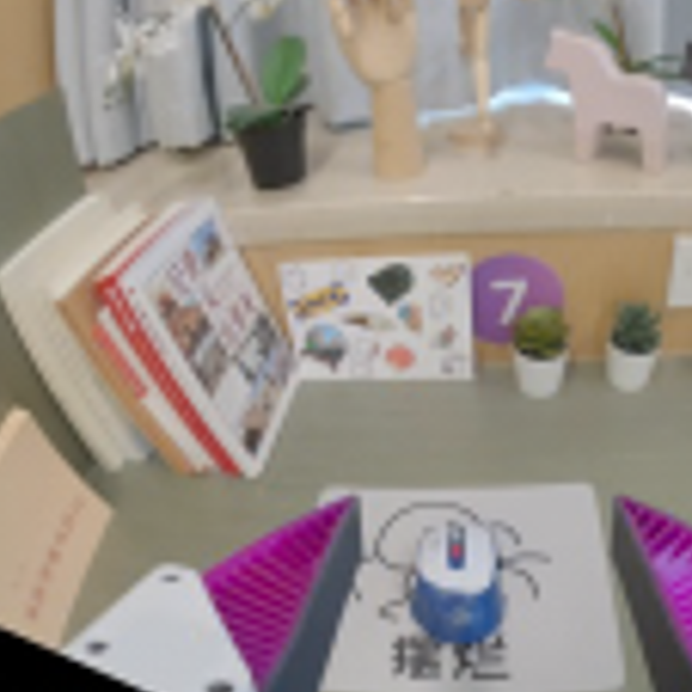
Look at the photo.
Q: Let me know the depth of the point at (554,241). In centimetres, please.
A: 50.8cm
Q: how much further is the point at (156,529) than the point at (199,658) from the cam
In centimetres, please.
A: 42.7cm
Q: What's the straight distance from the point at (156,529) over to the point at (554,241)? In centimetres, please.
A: 51.0cm
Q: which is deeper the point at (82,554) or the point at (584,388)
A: the point at (584,388)
